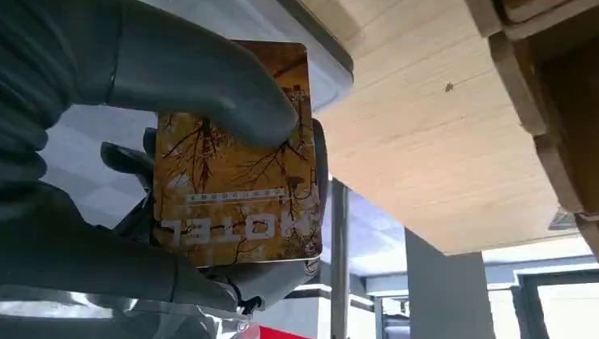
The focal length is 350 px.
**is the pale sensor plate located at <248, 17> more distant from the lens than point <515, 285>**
no

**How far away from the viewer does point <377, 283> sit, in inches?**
approximately 135.7 inches

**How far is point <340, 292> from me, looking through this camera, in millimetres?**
approximately 1312 millimetres

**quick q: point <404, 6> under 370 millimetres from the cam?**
yes

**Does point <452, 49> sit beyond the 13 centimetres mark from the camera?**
yes

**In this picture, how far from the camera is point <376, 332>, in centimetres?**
approximately 348.3 centimetres

